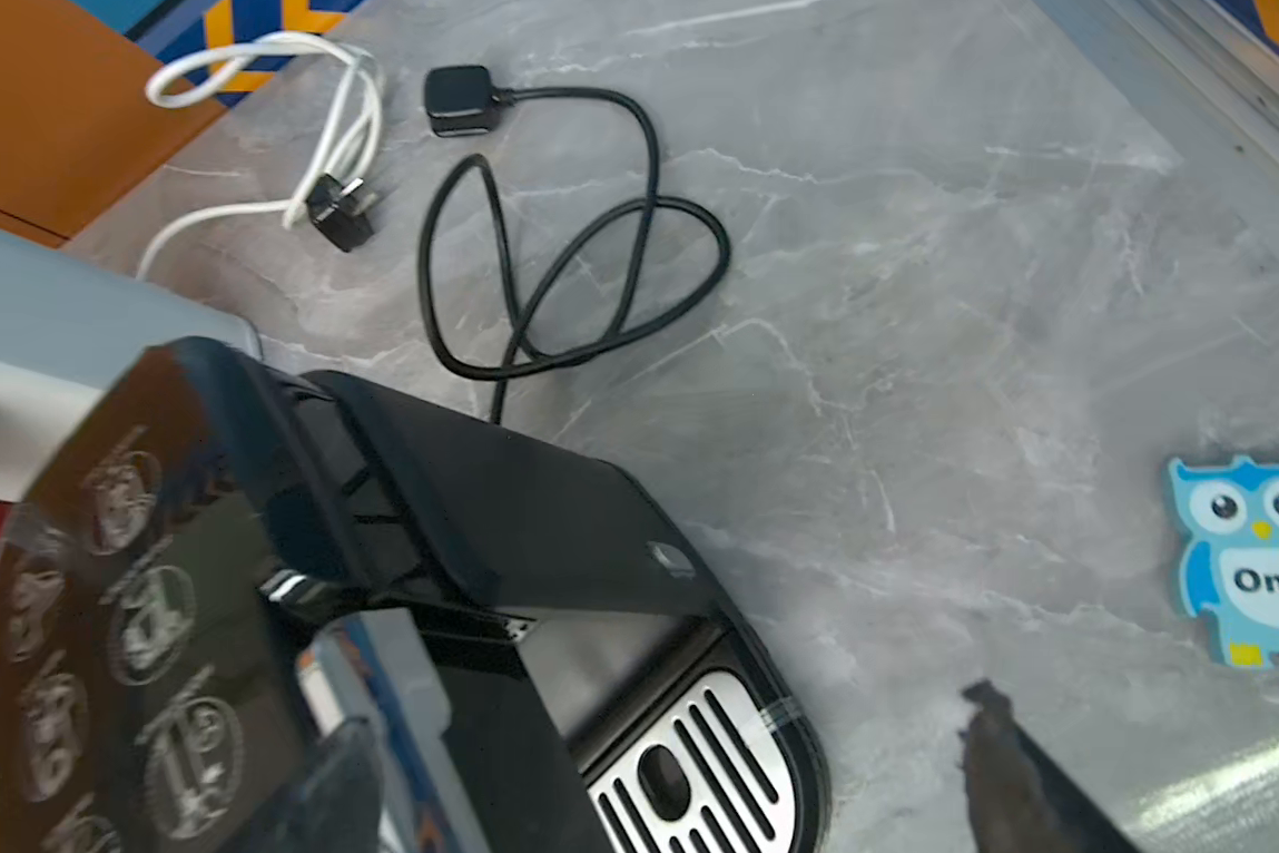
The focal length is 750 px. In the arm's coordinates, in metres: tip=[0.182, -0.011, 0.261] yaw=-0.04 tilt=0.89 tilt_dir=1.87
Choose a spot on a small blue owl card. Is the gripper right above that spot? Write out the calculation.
Small blue owl card: at (1268, 566)
Going straight down, the gripper lands at: (907, 670)
Offset right in the image ≈ 0.133 m
Offset up in the image ≈ 0.036 m
Image right, in the arm's axes = (cos(yaw), sin(yaw)) = (cos(-0.04), sin(-0.04)) = (0.999, -0.040)
Image up, in the arm's axes = (-sin(yaw), cos(yaw)) = (0.040, 0.999)
Move = offset right × image right + offset up × image up = 0.133 × (0.999, -0.040) + 0.036 × (0.040, 0.999) = (0.134, 0.031) m
Target = tip + move = (0.182, -0.011) + (0.134, 0.031) = (0.316, 0.020) m
Length of the move = √(0.134² + 0.031²) = 0.138 m
Lined up (within 0.02 m)? 0.138 ≥ 0.02, so no
